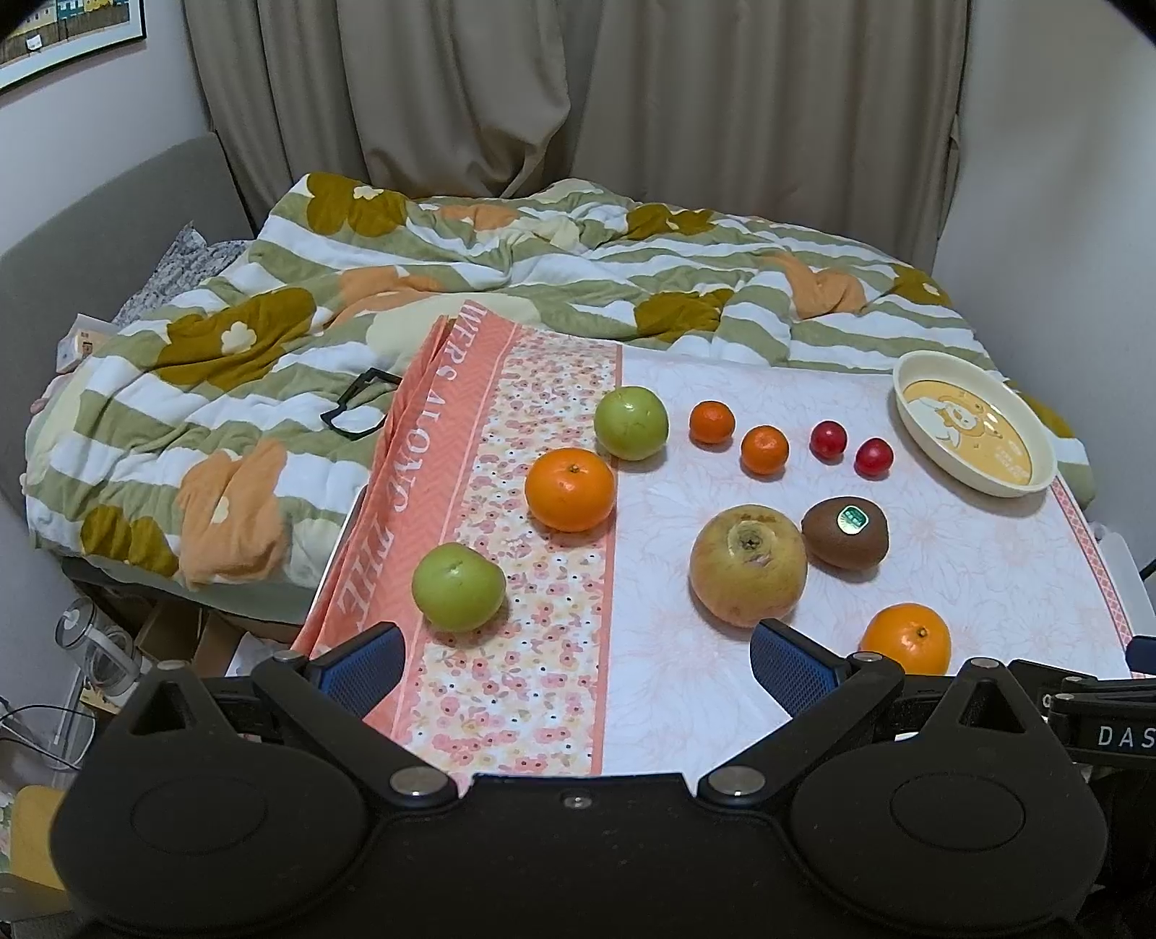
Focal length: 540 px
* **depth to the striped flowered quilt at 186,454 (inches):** 26.7
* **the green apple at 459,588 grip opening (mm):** 50
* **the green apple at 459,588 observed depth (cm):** 28.5
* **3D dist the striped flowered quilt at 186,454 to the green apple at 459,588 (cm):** 68.3
